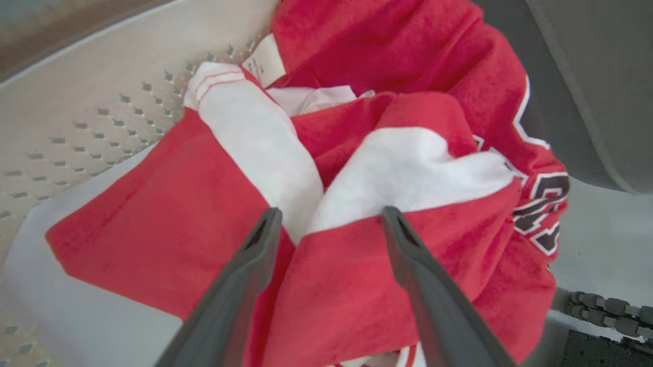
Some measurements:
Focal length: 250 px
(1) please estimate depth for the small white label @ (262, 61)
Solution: 143 millimeters
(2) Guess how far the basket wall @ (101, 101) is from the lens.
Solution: 117 millimeters
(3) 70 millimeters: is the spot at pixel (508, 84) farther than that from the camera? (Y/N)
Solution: Y
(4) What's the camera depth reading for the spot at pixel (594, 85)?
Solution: 220 millimeters
